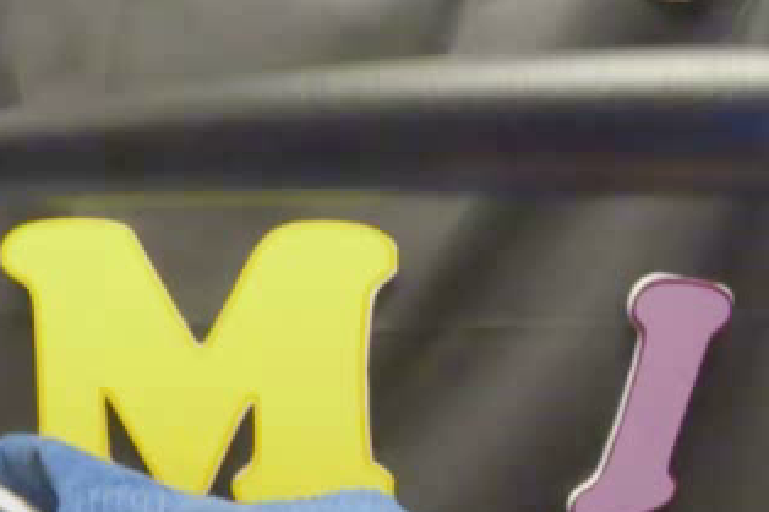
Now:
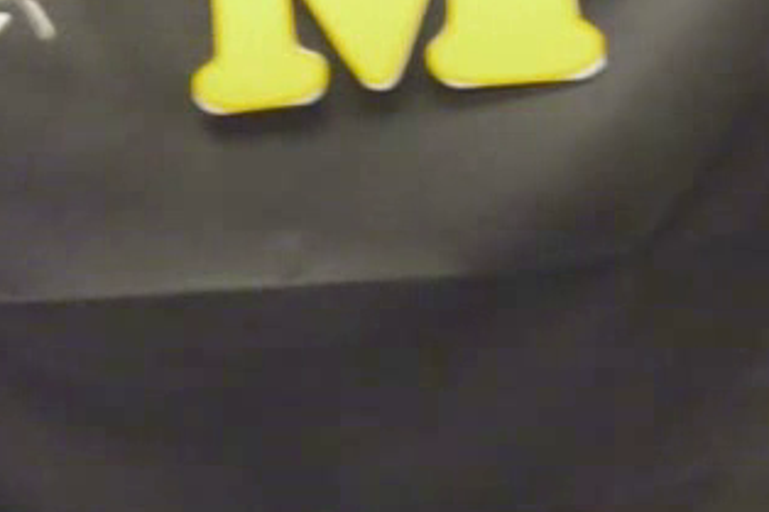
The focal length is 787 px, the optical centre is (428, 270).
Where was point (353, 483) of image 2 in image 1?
out of view
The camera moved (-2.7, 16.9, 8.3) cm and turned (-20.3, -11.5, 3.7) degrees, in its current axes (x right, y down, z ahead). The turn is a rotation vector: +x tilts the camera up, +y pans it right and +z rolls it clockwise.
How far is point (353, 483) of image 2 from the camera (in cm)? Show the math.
Match in image 1: out of view, so can't triangulate
Depth by eye ≈ 69.4 cm
